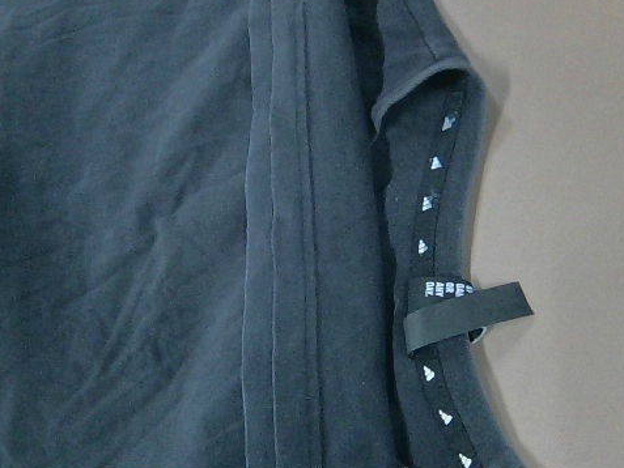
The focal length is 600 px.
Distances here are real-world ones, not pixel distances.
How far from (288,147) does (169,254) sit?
97 mm

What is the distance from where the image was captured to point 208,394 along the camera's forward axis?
30.9 cm

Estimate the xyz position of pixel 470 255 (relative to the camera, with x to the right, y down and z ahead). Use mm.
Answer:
(74, 10, 290)

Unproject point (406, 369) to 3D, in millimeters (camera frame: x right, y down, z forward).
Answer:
(44, 64, 286)

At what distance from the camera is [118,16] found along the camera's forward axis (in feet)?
1.485

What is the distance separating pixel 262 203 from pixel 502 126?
0.419ft

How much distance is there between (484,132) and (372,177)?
59mm

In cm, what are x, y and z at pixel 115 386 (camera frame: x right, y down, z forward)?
(-11.4, 8.8, 34.1)

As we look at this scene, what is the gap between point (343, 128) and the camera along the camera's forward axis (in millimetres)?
328

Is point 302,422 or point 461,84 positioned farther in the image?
point 461,84

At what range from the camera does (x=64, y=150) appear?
42.7 centimetres

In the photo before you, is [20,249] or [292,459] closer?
[292,459]

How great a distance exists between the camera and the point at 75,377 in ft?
1.161

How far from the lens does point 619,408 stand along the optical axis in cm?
24.1

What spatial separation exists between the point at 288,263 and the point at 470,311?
0.092 m

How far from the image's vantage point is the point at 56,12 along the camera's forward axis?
483mm

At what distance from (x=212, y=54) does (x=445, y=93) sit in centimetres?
16.4

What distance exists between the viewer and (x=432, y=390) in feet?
0.908

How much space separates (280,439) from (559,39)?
0.230m

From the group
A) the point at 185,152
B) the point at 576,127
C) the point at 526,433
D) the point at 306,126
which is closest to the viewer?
the point at 526,433

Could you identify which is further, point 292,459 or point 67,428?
point 67,428

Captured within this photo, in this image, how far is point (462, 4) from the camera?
1.097 feet

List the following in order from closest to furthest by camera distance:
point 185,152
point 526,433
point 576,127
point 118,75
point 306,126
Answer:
point 526,433, point 576,127, point 306,126, point 185,152, point 118,75
